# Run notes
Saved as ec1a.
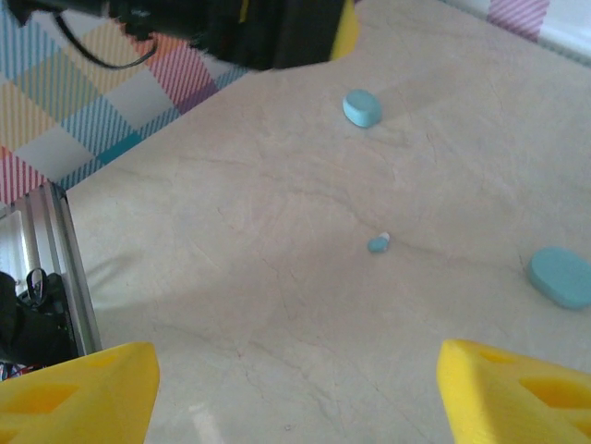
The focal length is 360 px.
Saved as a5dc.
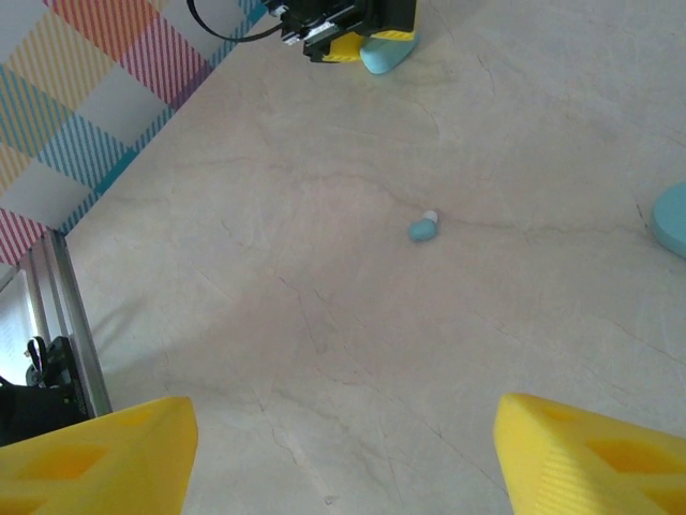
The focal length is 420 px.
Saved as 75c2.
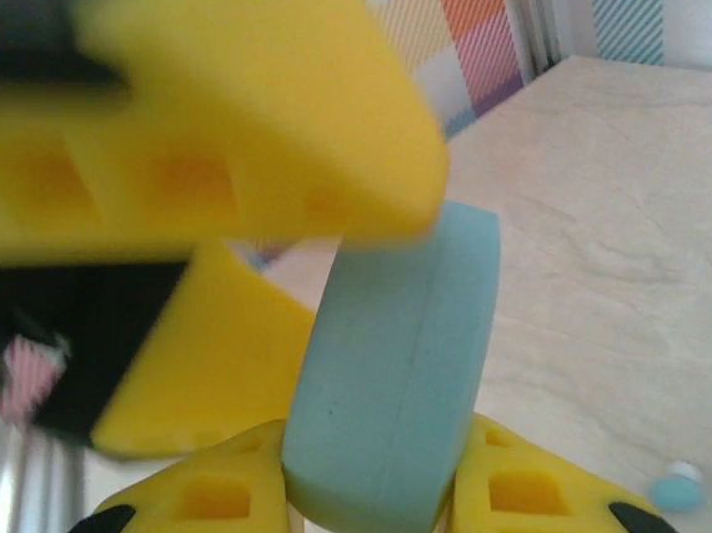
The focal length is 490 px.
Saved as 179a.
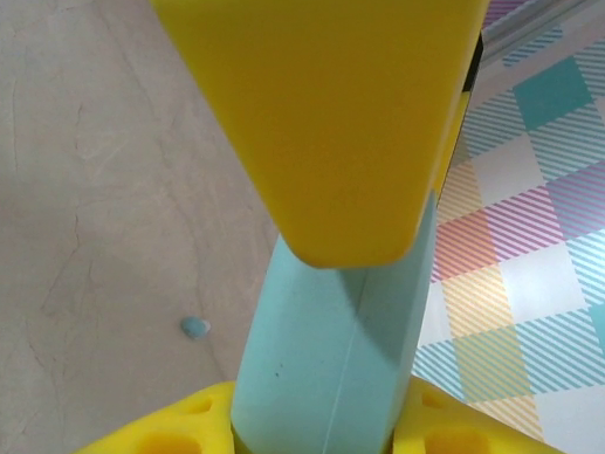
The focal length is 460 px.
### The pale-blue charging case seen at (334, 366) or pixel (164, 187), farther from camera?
Pixel (164, 187).

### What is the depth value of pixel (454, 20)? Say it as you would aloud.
Thirty-eight millimetres.

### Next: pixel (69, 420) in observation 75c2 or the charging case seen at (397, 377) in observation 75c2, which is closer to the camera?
The charging case seen at (397, 377) in observation 75c2.

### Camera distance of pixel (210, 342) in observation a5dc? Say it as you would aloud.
Four hundred one millimetres.

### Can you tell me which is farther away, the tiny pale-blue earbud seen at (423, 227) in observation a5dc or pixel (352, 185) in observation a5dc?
Pixel (352, 185) in observation a5dc.

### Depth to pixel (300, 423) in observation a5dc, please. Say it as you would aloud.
Three hundred twenty-seven millimetres.

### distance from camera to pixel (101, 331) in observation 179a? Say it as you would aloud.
Three hundred sixty-one millimetres.

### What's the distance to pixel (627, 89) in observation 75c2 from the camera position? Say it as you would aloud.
Five hundred thirteen millimetres.

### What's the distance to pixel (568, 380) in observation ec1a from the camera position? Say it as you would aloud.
Sixty-nine millimetres.

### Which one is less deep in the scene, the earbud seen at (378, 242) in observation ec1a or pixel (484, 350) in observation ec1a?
Pixel (484, 350) in observation ec1a.

